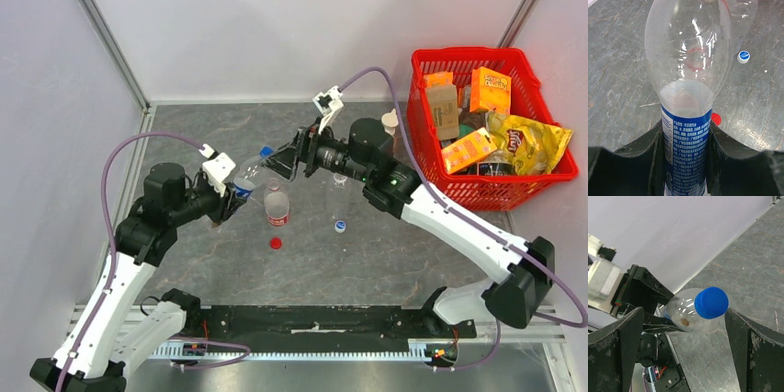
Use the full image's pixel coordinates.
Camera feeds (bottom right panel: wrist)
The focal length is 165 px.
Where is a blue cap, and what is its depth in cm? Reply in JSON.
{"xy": [711, 302], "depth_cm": 15.8}
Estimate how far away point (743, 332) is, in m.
0.10
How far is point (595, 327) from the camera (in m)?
0.76
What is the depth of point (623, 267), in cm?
66.2
